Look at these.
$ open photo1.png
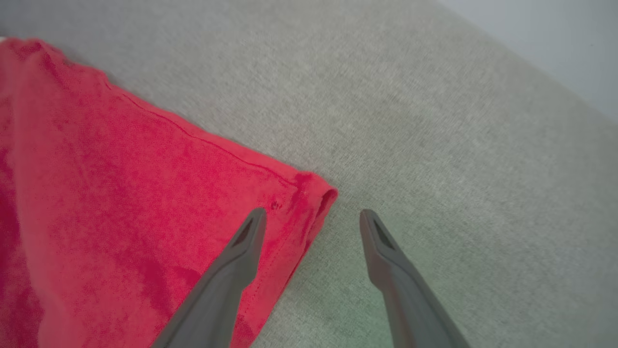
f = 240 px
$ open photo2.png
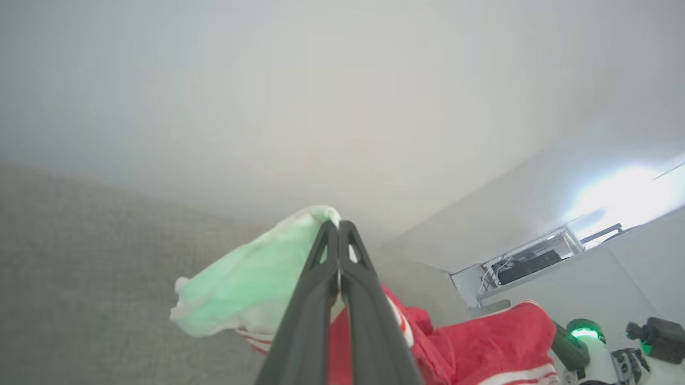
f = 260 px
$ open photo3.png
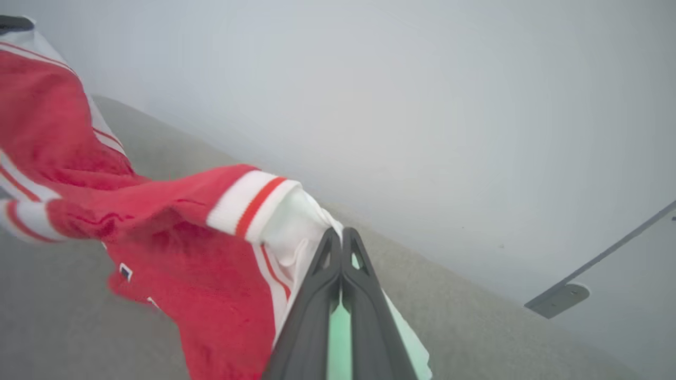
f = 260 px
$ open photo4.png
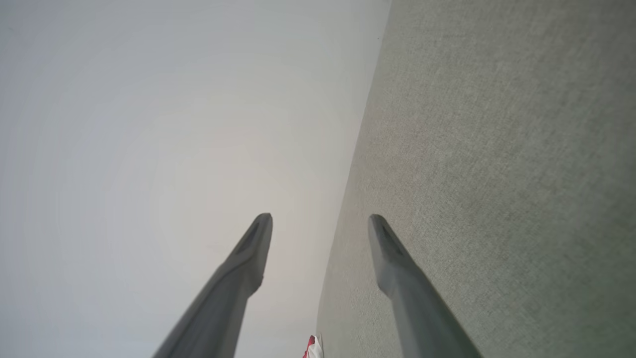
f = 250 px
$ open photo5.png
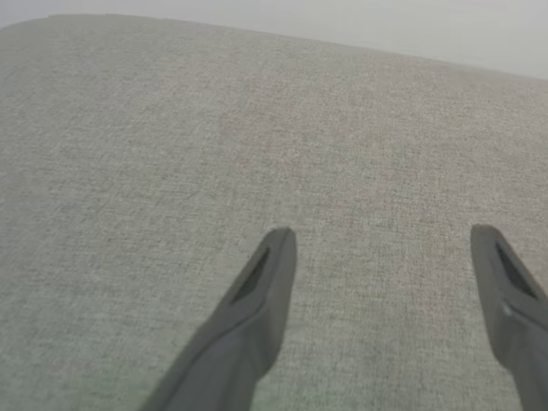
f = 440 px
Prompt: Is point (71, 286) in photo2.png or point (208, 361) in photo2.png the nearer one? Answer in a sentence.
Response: Looking at point (71, 286) in photo2.png and point (208, 361) in photo2.png, what sits nearer the lens is point (71, 286) in photo2.png.

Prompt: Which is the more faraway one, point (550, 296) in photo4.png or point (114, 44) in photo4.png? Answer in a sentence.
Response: Seen from the camera, of point (550, 296) in photo4.png and point (114, 44) in photo4.png the further one is point (114, 44) in photo4.png.

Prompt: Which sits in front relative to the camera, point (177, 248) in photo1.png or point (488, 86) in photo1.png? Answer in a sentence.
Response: Point (177, 248) in photo1.png and point (488, 86) in photo1.png differ in depth, and the closer of them is point (177, 248) in photo1.png.

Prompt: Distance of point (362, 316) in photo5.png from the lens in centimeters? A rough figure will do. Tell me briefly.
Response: Point (362, 316) in photo5.png is at a depth of 17 cm.

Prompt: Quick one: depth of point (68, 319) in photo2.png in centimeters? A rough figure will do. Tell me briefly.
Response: The depth of point (68, 319) in photo2.png is 15 cm.

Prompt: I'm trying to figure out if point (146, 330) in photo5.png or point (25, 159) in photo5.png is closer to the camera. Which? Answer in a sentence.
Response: In the depth comparison of point (146, 330) in photo5.png and point (25, 159) in photo5.png, the closer one is point (146, 330) in photo5.png.

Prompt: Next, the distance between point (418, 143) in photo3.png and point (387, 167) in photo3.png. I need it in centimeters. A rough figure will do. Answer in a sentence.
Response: The Euclidean distance from point (418, 143) in photo3.png to point (387, 167) in photo3.png measures 6 cm.

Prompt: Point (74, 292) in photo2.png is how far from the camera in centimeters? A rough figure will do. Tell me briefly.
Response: Point (74, 292) in photo2.png is at a depth of 16 cm.

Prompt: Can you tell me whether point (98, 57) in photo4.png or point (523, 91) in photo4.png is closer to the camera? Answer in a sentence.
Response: Depth-wise, of point (98, 57) in photo4.png and point (523, 91) in photo4.png, the nearer is point (523, 91) in photo4.png.

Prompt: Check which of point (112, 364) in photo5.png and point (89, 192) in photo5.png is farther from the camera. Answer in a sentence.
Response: Of point (112, 364) in photo5.png and point (89, 192) in photo5.png, the more distant from the viewpoint is point (89, 192) in photo5.png.

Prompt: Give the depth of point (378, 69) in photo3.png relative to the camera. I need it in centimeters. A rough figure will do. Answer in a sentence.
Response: The z-distance from the camera to point (378, 69) in photo3.png is 35 cm.

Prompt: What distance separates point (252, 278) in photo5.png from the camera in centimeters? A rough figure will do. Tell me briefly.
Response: The scene depth at point (252, 278) in photo5.png is 9 cm.

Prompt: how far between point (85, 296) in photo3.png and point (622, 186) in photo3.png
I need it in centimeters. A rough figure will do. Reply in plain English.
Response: Straight-line distance, point (85, 296) in photo3.png to point (622, 186) in photo3.png: 58 cm.

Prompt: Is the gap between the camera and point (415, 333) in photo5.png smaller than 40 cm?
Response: Yes.

